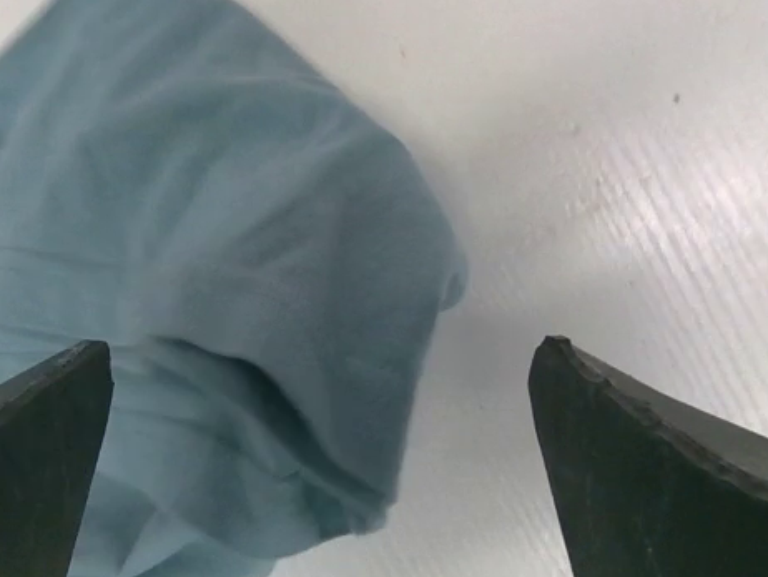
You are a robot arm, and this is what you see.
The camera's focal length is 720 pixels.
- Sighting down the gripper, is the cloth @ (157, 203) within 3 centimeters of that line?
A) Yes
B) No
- B
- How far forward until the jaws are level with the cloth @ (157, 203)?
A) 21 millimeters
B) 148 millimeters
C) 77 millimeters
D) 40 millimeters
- C
